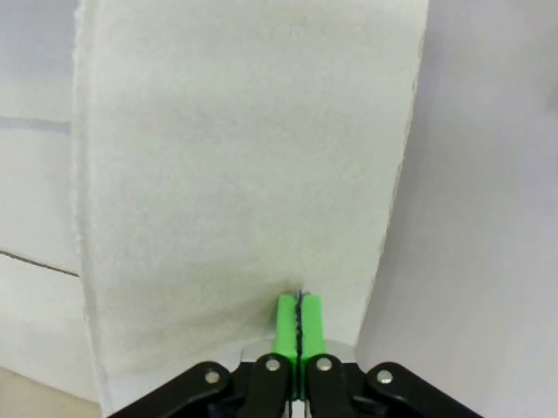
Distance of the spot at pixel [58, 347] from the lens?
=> 24.9cm
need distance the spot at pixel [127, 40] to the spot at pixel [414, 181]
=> 15.4cm
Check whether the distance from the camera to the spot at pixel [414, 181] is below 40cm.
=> yes
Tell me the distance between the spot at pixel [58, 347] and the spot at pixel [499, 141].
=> 32.0cm
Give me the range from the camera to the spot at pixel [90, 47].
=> 9.6cm
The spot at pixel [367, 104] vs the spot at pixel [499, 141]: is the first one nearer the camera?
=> yes
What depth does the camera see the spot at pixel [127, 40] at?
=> 9.6cm
